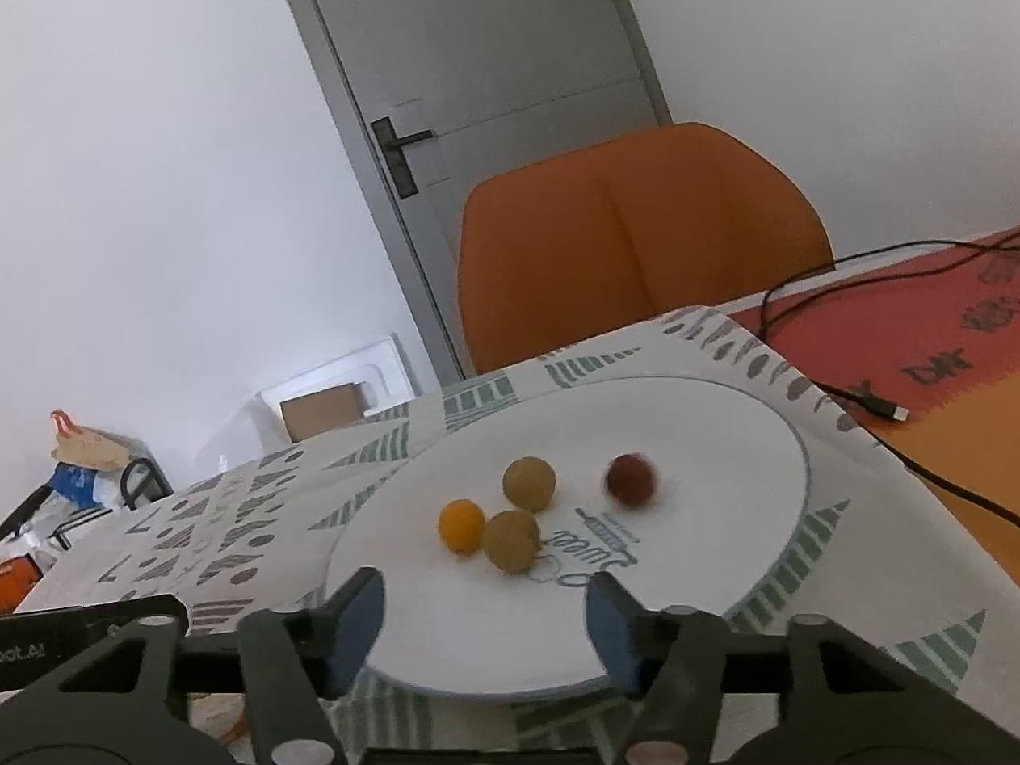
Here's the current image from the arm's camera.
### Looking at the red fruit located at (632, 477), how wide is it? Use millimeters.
roughly 25 mm

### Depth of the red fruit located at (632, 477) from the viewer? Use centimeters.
26.7 cm from the camera.

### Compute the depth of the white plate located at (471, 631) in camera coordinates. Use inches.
Estimated at 9.5 in.

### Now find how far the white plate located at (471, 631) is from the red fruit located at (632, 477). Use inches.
Around 3.9 in.

